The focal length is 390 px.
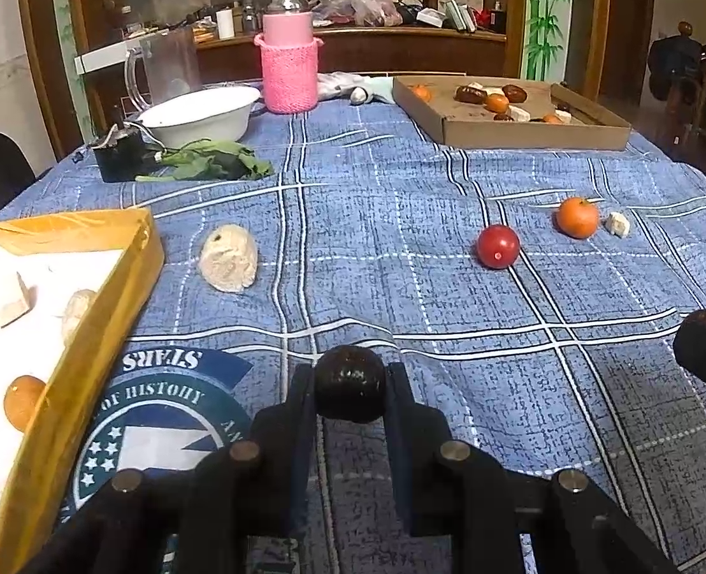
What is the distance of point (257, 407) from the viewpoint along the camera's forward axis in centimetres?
17.6

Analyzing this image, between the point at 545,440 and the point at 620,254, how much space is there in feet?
0.606

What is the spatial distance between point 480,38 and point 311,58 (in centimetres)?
56.2

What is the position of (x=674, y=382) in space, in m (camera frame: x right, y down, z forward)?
(0.189, 0.058, 0.168)

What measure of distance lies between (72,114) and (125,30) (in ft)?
1.275

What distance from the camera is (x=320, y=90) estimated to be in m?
0.538

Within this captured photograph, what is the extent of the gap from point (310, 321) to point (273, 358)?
0.031m

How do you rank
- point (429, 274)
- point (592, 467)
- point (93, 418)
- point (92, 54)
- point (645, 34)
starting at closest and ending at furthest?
1. point (592, 467)
2. point (93, 418)
3. point (429, 274)
4. point (92, 54)
5. point (645, 34)

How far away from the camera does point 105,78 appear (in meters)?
0.867

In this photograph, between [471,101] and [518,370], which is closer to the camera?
[518,370]

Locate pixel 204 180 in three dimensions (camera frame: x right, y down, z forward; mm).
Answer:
(-124, -88, 302)

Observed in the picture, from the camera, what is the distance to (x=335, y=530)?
131 millimetres

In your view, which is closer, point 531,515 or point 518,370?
point 531,515

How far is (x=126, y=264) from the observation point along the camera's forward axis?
0.673ft

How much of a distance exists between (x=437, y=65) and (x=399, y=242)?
77.1 cm

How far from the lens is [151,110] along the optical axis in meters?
0.405

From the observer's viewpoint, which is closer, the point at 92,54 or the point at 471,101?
the point at 471,101

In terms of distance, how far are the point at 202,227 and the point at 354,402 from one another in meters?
0.225

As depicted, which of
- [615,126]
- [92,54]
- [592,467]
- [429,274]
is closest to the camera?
[592,467]

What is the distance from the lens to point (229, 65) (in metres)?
0.829

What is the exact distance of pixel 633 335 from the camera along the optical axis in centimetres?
19.8

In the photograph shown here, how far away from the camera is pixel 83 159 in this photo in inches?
16.62

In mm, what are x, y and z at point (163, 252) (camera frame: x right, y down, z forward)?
(-136, -24, 258)
